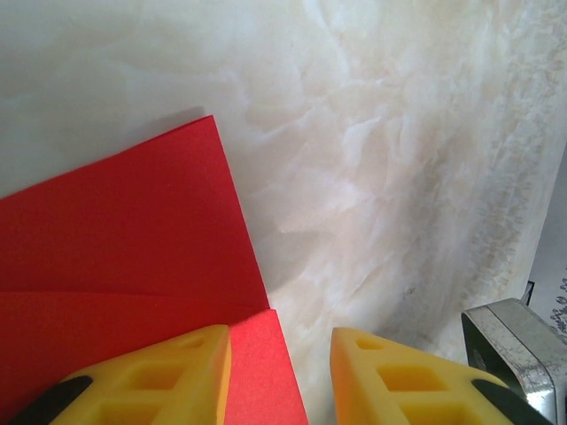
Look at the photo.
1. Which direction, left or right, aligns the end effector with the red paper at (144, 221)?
Left.
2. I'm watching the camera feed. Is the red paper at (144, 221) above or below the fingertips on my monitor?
Above.
